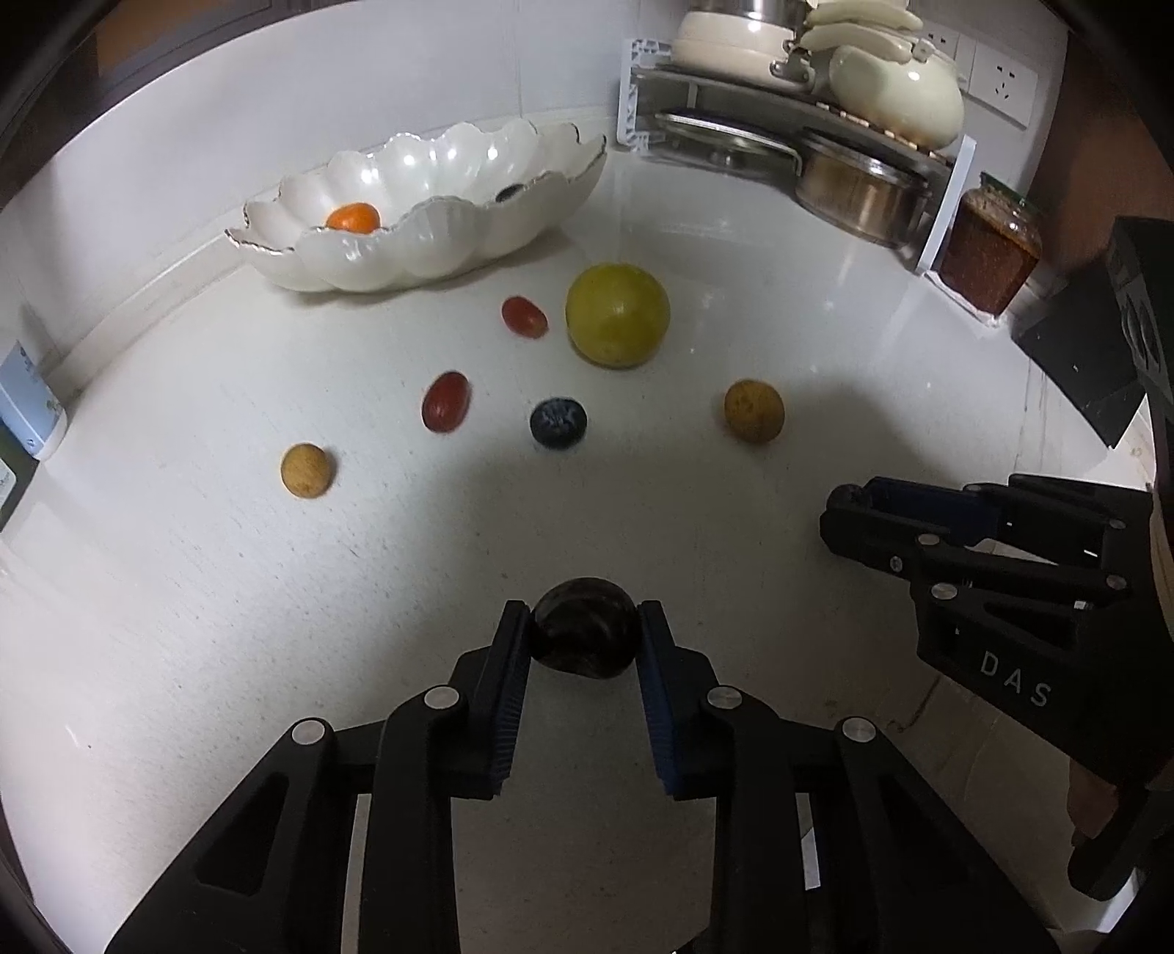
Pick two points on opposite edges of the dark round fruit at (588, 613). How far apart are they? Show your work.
Physical size ≈ 2.5 cm
Edge pixels: (577, 673), (596, 578)
Size in the image = √((596 - 577)² + (673 - 578)²) = 97 px
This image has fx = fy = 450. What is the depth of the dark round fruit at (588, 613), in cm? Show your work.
Distance = focal length × physical size / size in the image = 450 × 2.5 / 97 = 11.6 cm
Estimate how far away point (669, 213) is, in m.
0.33
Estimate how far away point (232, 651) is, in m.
0.13
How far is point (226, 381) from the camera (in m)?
0.21
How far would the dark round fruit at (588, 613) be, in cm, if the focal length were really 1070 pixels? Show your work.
Distance = focal length × physical size / size in the image = 1070 × 2.5 / 97 = 27.6 cm
